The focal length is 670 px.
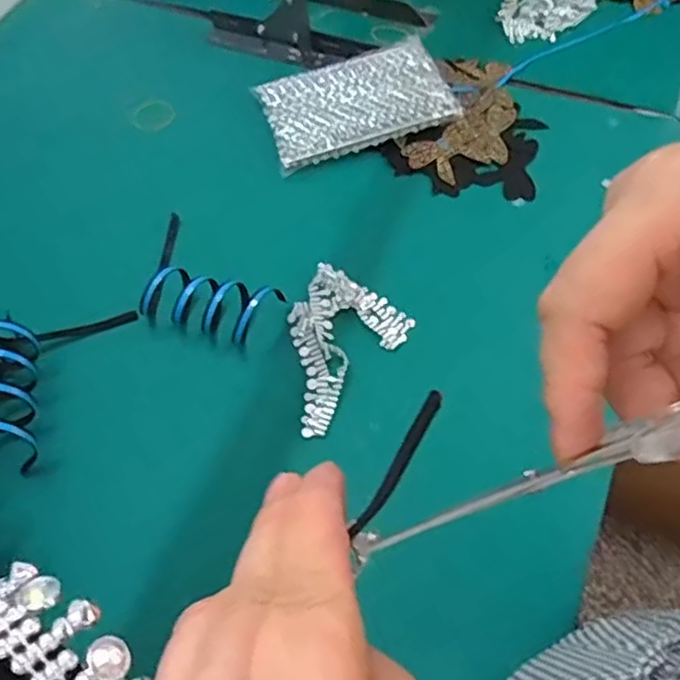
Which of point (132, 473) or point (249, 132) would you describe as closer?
point (132, 473)

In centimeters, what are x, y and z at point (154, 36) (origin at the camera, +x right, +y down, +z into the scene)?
(-25.1, -40.9, 90.0)

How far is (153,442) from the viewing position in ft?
1.945

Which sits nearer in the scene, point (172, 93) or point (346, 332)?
point (346, 332)

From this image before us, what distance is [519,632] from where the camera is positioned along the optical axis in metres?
0.504

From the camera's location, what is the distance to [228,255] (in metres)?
0.745

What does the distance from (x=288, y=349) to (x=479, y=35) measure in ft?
1.753

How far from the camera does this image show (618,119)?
0.770 metres

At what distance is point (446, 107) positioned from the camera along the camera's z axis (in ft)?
2.475

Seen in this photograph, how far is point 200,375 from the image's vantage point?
63.5cm

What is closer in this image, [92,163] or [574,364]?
[574,364]

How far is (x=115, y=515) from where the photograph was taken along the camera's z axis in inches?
21.57

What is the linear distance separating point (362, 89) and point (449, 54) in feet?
0.576

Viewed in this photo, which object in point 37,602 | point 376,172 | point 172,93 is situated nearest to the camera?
point 37,602

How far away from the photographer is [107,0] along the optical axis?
3.168 ft

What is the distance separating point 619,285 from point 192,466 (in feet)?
1.582

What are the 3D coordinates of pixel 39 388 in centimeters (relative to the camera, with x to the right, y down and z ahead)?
(-27.3, 4.4, 60.7)

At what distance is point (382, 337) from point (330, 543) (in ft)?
1.631

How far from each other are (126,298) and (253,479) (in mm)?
272

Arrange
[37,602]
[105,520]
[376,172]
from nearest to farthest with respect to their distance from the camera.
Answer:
[37,602]
[105,520]
[376,172]

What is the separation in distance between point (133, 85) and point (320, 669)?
86.1 centimetres

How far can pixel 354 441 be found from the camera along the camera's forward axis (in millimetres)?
588

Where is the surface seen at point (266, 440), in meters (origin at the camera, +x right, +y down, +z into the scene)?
(-0.066, 0.090, 0.597)
